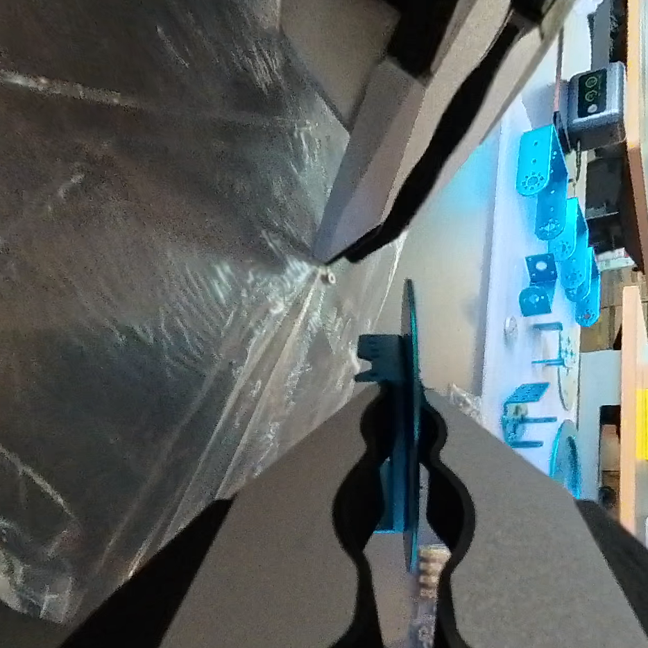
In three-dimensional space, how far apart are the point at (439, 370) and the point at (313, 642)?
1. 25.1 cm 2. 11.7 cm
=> 1
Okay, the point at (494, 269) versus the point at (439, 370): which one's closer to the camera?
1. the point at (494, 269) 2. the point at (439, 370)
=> 2
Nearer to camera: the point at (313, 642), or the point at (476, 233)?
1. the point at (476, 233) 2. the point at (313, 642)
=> 2
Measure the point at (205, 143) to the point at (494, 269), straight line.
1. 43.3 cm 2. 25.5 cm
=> 2
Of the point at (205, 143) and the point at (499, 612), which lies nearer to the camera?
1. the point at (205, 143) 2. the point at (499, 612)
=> 2
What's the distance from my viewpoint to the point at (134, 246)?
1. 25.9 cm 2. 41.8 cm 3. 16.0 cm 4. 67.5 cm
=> 3
